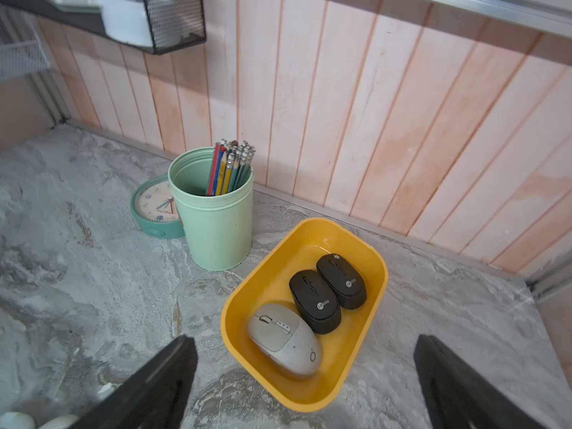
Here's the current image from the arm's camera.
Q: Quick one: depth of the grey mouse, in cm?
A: Approx. 30.6cm
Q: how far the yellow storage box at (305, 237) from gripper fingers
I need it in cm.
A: Approx. 34.0cm
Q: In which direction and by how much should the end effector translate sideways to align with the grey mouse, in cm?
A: Left 3.3cm
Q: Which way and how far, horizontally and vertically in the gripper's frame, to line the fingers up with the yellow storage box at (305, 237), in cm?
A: Left 0.8cm, then down 14.6cm
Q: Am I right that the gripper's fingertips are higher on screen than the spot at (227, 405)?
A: Yes
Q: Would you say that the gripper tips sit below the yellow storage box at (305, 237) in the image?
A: Yes
